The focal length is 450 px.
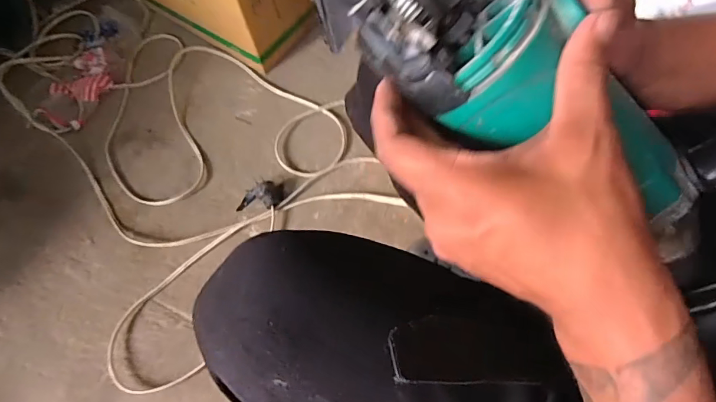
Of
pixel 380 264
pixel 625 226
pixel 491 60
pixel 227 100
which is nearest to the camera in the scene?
pixel 625 226

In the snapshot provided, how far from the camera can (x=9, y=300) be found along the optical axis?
2.265 feet

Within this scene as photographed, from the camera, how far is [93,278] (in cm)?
71.3

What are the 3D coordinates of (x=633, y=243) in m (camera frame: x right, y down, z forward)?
(0.107, 0.016, 0.175)

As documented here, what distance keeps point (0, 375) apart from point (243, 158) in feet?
1.562

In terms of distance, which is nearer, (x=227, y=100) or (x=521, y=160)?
(x=521, y=160)

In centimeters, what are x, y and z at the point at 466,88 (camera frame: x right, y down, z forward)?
(5.0, -5.2, 20.7)

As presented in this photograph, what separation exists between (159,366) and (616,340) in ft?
2.097

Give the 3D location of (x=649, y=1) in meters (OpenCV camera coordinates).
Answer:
(0.408, -0.280, 0.632)

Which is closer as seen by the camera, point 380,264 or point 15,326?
point 380,264

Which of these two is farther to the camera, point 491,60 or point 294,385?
point 294,385

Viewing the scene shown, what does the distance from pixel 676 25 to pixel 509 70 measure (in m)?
0.167

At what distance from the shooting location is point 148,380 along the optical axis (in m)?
0.643

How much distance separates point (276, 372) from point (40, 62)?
3.052 feet

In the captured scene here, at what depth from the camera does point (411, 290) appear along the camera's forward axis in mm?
270

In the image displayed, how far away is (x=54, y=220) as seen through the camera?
29.59 inches

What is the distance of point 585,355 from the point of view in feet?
0.628

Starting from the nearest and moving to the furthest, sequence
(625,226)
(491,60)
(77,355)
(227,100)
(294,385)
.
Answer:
(625,226)
(491,60)
(294,385)
(77,355)
(227,100)

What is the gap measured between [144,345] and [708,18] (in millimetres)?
735

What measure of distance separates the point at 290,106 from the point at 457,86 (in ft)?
2.179

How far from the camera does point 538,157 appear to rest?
18.4 centimetres

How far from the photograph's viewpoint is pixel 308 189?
0.763m

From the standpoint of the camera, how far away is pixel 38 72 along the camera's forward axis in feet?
2.856
